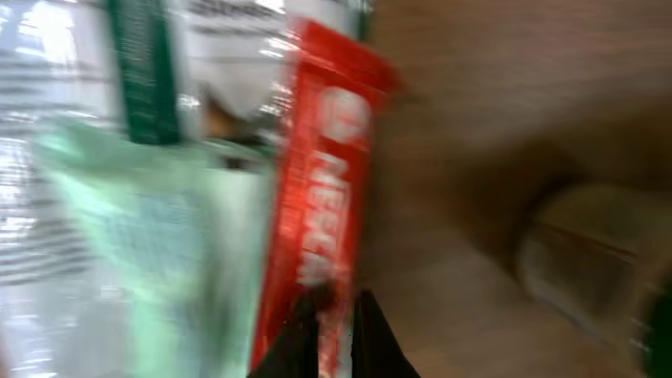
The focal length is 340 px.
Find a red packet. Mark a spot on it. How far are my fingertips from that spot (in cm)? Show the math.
Where the fingertips would meet: at (333, 310), depth: about 9.5 cm
Red packet: at (343, 79), depth: about 9.8 cm
Forward = object depth - fingertip depth = 9.8 - 9.5 = 0.3 cm
Right of the fingertips: about 0.3 cm
Down from the fingertips: about -6.5 cm
Total distance = sqrt(forward^2 + right^2 + down^2) = sqrt(0.3^2 + 0.3^2 + (-6.5)^2) = 6.5 cm
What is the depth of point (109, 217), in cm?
11.9
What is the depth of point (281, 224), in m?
0.096
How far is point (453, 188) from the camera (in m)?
0.153
